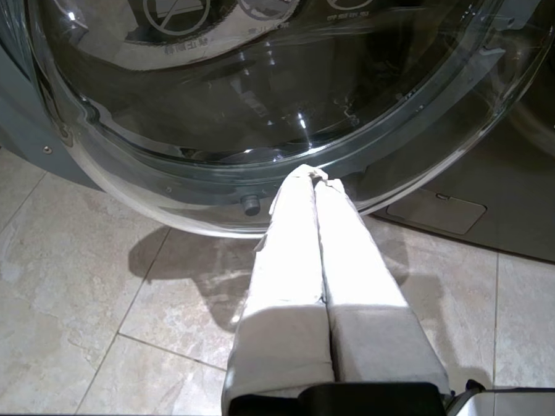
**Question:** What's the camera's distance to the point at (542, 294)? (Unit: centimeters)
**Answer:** The camera is 76.0 centimeters from the point at (542, 294).

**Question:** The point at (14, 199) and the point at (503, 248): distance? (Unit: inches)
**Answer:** About 40.2 inches.

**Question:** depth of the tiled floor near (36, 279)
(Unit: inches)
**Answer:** Close to 30.4 inches.

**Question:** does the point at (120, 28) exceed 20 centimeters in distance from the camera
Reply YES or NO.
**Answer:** YES

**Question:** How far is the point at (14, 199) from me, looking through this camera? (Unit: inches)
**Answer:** It's about 34.2 inches away.

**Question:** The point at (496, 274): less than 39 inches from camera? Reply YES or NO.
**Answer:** YES

